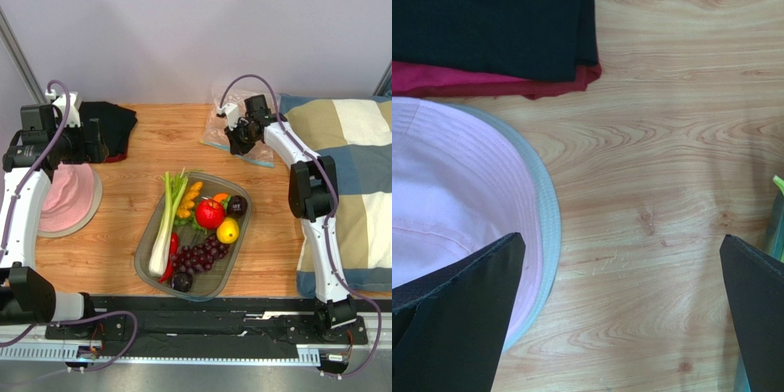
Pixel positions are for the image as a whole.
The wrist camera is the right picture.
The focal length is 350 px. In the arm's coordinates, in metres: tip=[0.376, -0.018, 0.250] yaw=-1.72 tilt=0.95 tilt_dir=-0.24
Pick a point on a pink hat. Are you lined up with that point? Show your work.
Pink hat: at (394, 189)
Where the gripper would land if lowered straight down: (594, 231)
Offset right in the image ≈ -0.135 m
Offset up in the image ≈ 0.028 m
Image right, in the arm's axes = (cos(yaw), sin(yaw)) = (cos(-1.72), sin(-1.72)) = (-0.149, -0.989)
Image up, in the arm's axes = (-sin(yaw), cos(yaw)) = (0.989, -0.149)
Move = offset right · image right + offset up · image up = -0.135 · (-0.149, -0.989) + 0.028 · (0.989, -0.149) = (0.048, 0.129) m
Goal = tip + move = (0.376, -0.018) + (0.048, 0.129) = (0.424, 0.111) m
Distance to move = √(0.048² + 0.129²) = 0.138 m
Lined up (within 0.02 m)? 0.138 ≥ 0.02, so no
